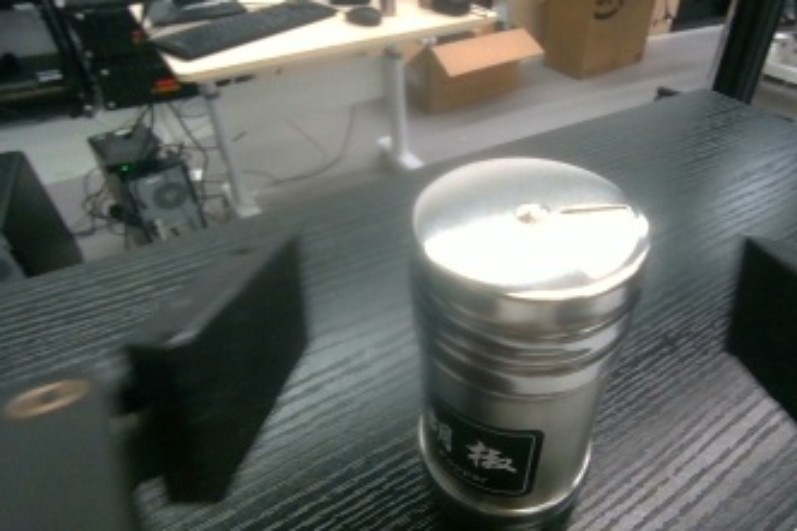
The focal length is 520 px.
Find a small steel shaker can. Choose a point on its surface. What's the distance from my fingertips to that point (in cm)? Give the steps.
Where the fingertips would meet: pixel (508, 278), depth ≈ 11.4 cm
Small steel shaker can: pixel (529, 229), depth ≈ 8.5 cm
Ahead = object depth − fingertip depth = 8.5 − 11.4 = -2.9 cm
Right of the fingertips ≈ 0.1 cm
Down from the fingertips ≈ -1.0 cm
Distance = √(ahead² + right² + down²) = √((-2.9)² + 0.1² + (-1.0)²) = 3.1 cm
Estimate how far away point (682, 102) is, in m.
0.326
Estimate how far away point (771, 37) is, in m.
1.270
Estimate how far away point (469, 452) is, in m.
0.101
